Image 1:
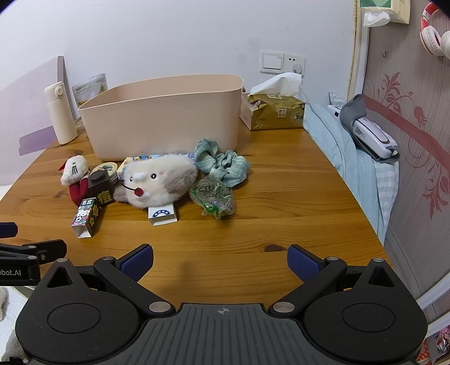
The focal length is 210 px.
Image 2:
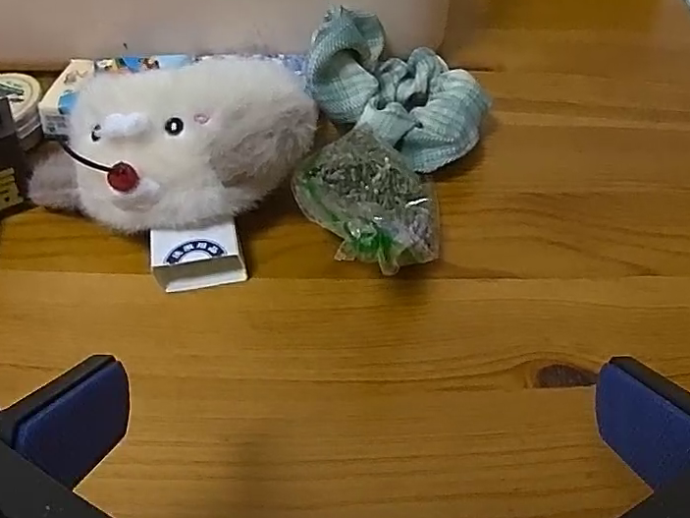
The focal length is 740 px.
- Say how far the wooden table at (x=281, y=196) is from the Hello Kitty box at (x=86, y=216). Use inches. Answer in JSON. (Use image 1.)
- {"estimate_in": 10.2}
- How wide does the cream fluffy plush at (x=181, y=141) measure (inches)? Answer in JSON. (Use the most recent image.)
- {"estimate_in": 2.3}
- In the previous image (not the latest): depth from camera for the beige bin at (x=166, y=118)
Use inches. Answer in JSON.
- {"estimate_in": 11.4}
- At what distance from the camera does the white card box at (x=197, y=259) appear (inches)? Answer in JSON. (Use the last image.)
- {"estimate_in": 9.9}
